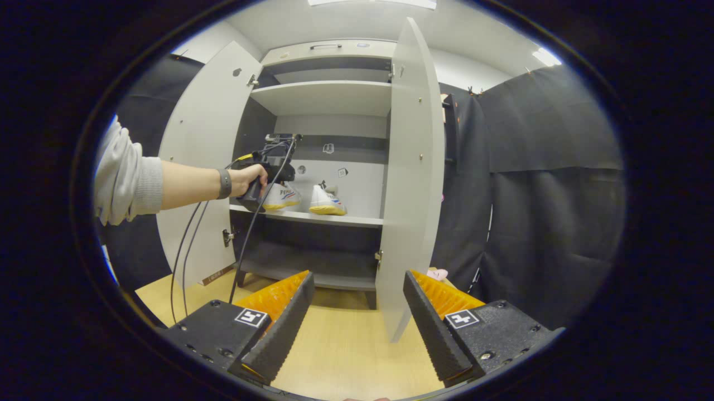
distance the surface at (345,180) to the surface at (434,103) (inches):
21.6
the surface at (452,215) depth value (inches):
37.6
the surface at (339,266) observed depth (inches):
21.3
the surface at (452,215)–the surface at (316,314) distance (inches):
36.1
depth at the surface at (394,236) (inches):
12.8
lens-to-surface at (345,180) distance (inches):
27.7
